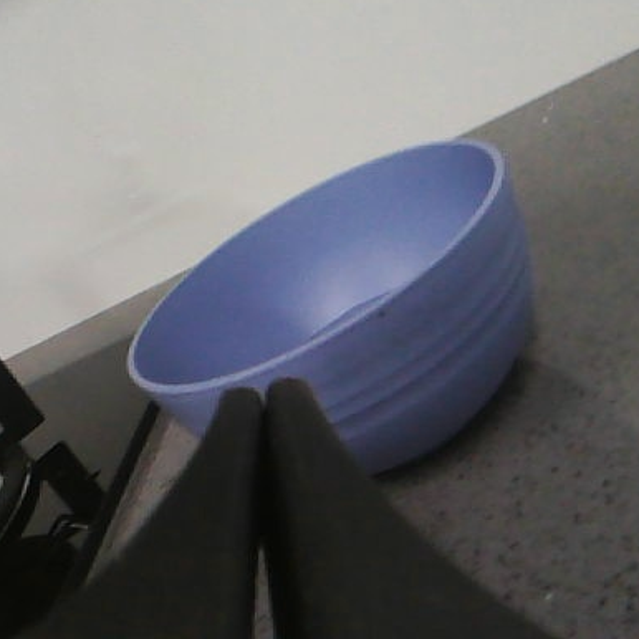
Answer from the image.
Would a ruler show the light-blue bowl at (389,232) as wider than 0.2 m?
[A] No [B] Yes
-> A
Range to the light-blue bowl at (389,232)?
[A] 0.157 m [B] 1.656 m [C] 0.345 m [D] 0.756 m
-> C
